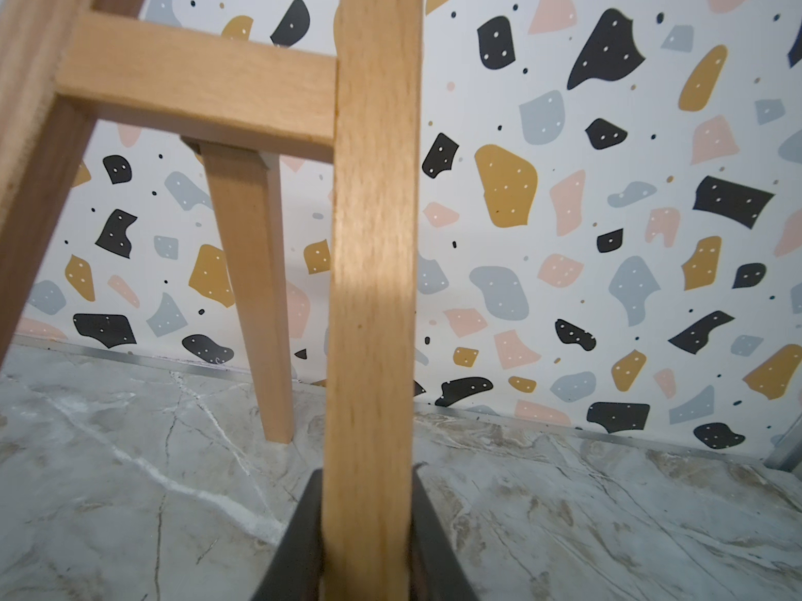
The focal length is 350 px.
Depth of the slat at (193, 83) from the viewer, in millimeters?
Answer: Looks like 77mm.
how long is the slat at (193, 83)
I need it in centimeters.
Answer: Probably 6.1cm.
